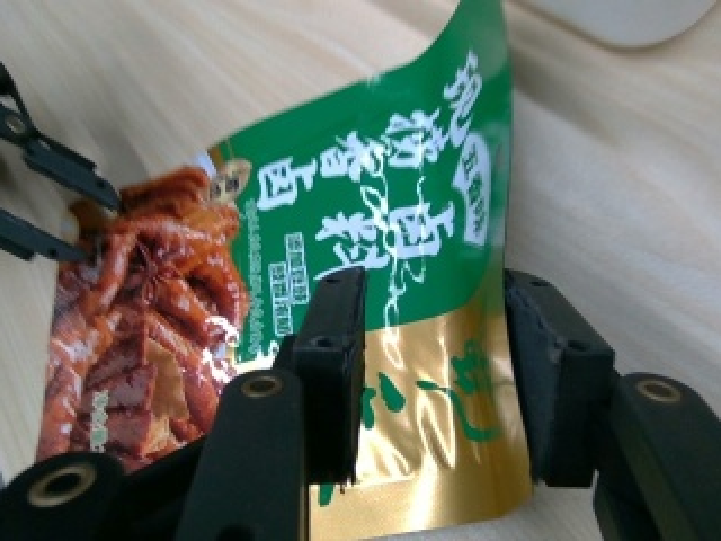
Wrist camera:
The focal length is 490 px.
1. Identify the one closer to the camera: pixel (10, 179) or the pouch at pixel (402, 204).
The pouch at pixel (402, 204)
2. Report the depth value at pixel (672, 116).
15.2 centimetres
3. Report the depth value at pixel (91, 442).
18.5 centimetres
